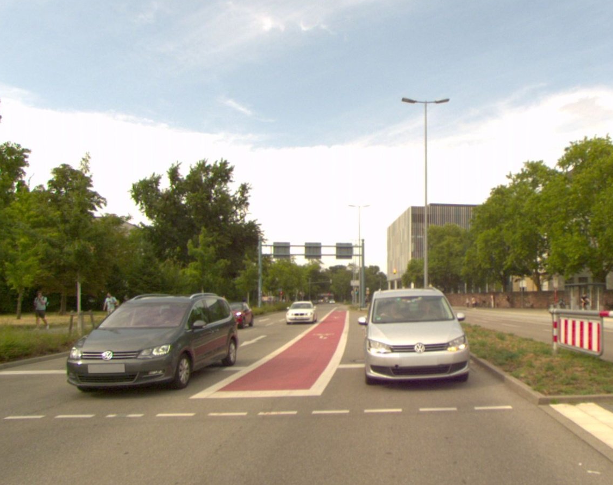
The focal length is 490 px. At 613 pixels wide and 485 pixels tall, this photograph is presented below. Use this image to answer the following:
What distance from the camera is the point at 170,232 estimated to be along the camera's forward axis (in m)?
59.9

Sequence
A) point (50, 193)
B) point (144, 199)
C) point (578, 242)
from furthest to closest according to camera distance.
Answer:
point (144, 199), point (578, 242), point (50, 193)

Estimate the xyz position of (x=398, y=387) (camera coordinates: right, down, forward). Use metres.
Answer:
(1.47, 2.25, 7.32)

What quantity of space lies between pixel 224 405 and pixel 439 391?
11.7 ft

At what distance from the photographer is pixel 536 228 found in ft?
166

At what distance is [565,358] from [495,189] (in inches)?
2268

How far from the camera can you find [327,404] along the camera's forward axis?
7474 mm

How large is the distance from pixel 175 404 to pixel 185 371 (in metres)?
0.88

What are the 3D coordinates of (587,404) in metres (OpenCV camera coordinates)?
(3.87, 2.19, 5.98)

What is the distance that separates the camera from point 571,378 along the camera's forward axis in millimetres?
7800

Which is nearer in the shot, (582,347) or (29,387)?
(582,347)

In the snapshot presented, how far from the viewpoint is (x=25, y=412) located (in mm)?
8224

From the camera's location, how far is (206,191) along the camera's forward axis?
6253cm

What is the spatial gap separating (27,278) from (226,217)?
29205mm

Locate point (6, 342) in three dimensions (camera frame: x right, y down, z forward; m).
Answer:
(-7.47, 2.65, 13.80)

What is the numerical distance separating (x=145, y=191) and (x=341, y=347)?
50419mm

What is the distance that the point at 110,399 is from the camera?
353 inches

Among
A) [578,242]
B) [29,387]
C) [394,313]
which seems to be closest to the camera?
[394,313]

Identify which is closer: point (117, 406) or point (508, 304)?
point (117, 406)

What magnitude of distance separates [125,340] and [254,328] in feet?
65.9

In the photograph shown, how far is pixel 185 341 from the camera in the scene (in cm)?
923

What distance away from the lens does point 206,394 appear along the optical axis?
8908mm

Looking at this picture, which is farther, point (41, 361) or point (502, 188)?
point (502, 188)
